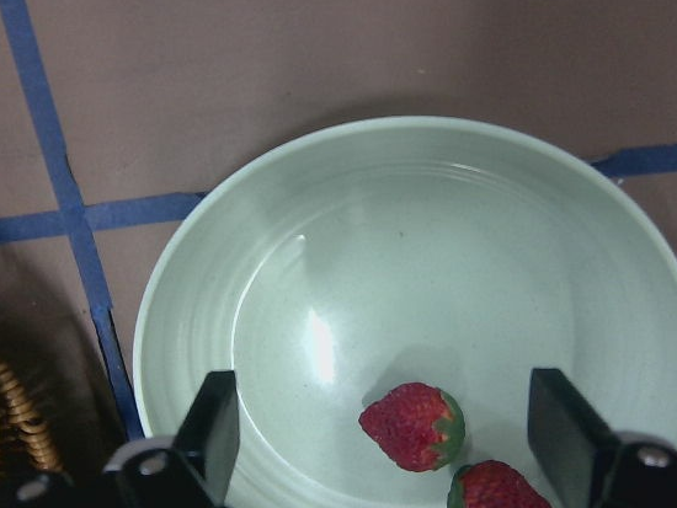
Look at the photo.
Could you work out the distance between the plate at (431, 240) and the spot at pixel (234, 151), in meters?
I get 0.076 meters.
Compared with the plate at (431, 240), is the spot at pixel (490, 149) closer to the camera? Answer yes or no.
Yes.
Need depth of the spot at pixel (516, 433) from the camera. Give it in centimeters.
It's roughly 22.9 centimeters from the lens.
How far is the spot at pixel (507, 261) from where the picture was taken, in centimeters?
20.5 centimeters, roughly.
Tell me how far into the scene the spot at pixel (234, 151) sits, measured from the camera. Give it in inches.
About 8.0 inches from the camera.
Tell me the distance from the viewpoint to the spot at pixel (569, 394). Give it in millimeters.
131 millimeters, roughly.
